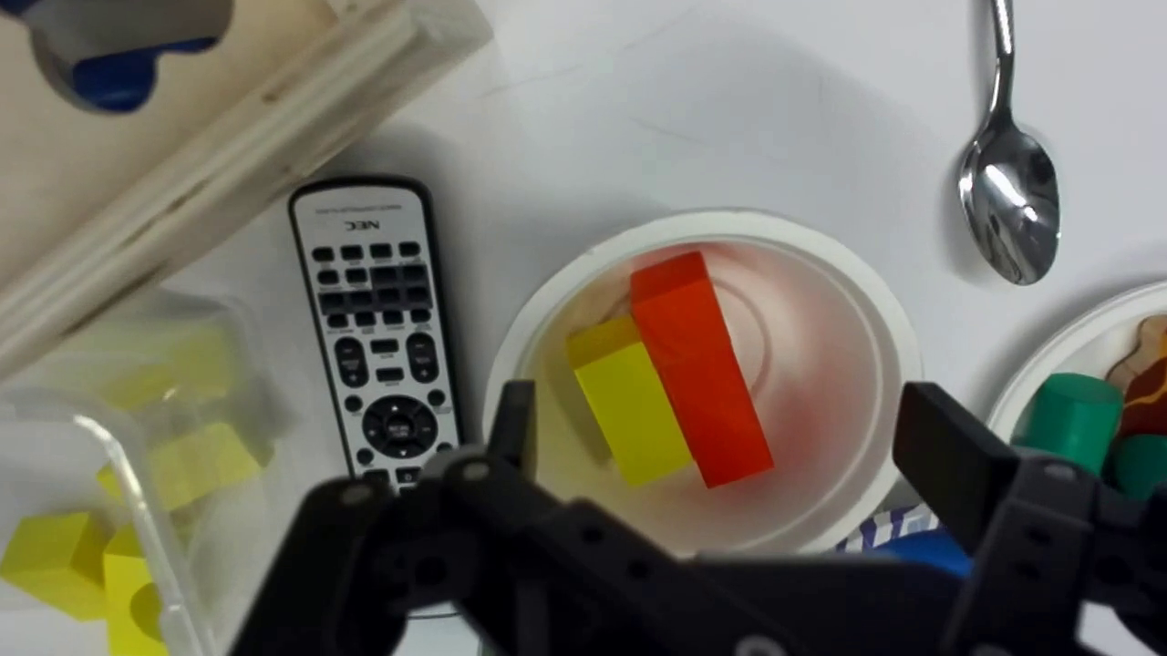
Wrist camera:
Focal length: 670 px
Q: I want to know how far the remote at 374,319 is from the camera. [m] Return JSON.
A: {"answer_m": 0.255}
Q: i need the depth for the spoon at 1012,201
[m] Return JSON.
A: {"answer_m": 0.251}
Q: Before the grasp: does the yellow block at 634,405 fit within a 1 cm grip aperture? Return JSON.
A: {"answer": false}
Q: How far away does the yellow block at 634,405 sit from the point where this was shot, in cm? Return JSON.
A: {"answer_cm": 25.7}
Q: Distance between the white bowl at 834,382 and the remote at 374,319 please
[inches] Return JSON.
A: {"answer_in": 7.1}
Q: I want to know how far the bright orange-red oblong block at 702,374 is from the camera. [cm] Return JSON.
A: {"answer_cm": 25.2}
